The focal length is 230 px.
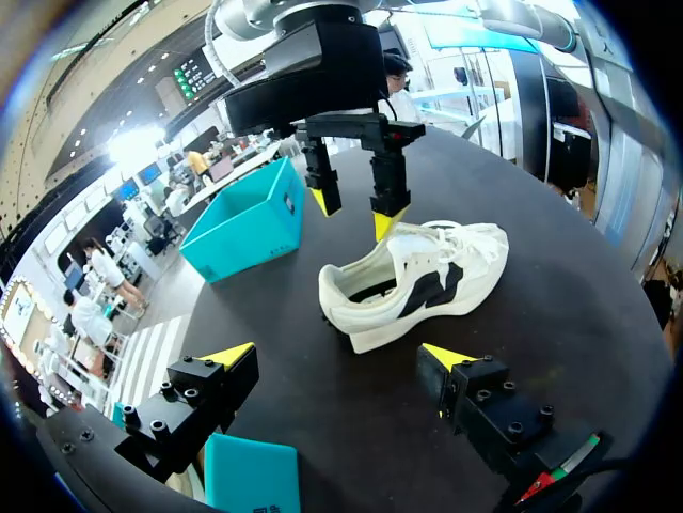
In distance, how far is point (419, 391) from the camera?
0.223m

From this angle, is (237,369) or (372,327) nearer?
(237,369)

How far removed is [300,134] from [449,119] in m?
4.485

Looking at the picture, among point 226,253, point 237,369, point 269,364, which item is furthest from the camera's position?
point 226,253

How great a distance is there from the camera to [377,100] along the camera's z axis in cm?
12.4

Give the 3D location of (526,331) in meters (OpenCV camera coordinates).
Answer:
(0.245, 0.091, 0.209)

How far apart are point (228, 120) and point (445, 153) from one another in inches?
28.28

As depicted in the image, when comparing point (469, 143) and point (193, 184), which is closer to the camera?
point (469, 143)

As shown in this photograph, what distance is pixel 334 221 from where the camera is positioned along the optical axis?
54.7 cm

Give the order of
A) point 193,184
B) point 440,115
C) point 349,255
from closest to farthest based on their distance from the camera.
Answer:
point 349,255 < point 440,115 < point 193,184

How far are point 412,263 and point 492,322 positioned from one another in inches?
5.83

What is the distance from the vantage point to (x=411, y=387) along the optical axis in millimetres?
232

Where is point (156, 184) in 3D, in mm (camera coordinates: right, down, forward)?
(-4822, -2045, 4237)

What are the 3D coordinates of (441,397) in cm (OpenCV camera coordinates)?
(4.3, 5.6, 7.5)

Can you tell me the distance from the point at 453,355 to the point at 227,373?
0.096 meters

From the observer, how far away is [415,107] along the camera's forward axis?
1.220m

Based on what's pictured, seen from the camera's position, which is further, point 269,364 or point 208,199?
point 208,199

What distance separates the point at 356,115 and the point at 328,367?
0.294 m

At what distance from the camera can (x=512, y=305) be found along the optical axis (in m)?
0.242

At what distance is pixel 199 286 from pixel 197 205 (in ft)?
3.096

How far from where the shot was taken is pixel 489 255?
0.238m

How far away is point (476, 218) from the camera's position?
14.97 inches

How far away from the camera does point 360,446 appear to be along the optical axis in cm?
19.8
